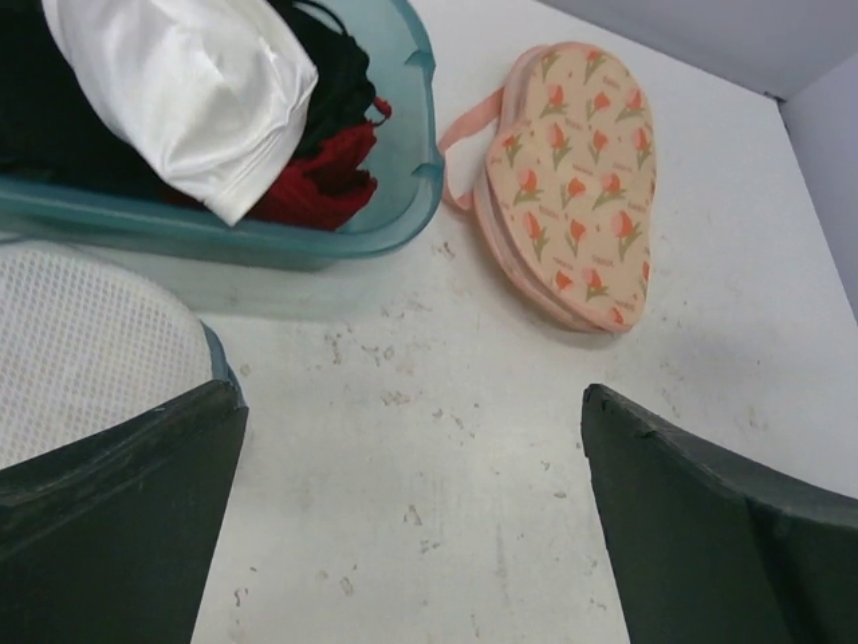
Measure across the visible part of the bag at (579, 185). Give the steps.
Real size: about 21.2 cm
Edge pixels: (491, 95), (650, 258)
Apparent size = sqrt((650 - 491)^2 + (258 - 95)^2) = 228 px
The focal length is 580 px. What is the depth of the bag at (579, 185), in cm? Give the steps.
Distance from the camera = focal length * real size / apparent size = 580 * 21.2 / 228 = 53.9 cm
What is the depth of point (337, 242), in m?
0.326
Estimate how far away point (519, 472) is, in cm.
42.5
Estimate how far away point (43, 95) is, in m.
0.265
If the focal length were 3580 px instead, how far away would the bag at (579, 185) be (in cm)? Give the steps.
Distance from the camera = focal length * real size / apparent size = 3580 * 21.2 / 228 = 332.9 cm
